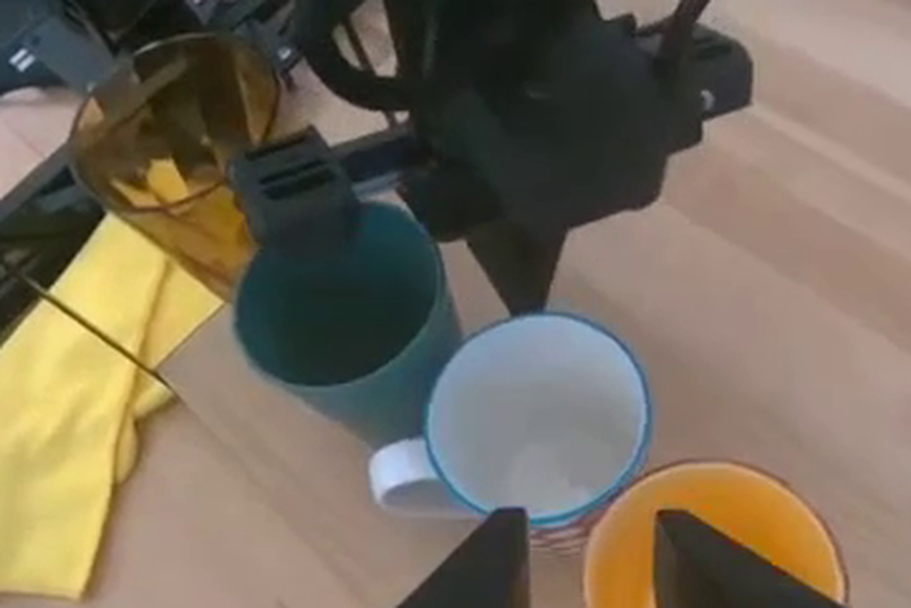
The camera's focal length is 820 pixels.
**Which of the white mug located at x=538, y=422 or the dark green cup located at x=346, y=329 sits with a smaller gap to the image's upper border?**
the dark green cup

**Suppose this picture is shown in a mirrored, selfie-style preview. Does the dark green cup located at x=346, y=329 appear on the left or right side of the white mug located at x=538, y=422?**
right

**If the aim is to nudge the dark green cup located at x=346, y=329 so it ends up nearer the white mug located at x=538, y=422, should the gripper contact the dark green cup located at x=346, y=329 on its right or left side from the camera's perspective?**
left

